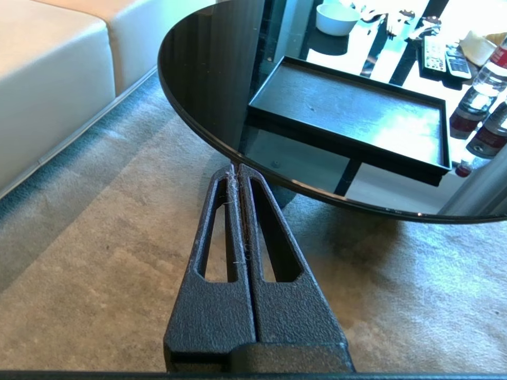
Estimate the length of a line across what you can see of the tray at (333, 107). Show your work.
True size: about 36.0 cm
Edge pixels: (262, 85), (448, 145)
Size in the image = sqrt((448 - 262)^2 + (145 - 85)^2) = 195 px
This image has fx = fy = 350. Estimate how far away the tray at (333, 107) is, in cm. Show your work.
Distance = focal length * true size / size in the image = 350 * 36.0 / 195 = 64.6 cm
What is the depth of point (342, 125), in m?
0.638
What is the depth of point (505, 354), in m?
0.811
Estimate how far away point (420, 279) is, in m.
0.938
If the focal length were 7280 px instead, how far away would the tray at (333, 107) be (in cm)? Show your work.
Distance = focal length * true size / size in the image = 7280 * 36.0 / 195 = 1344.0 cm
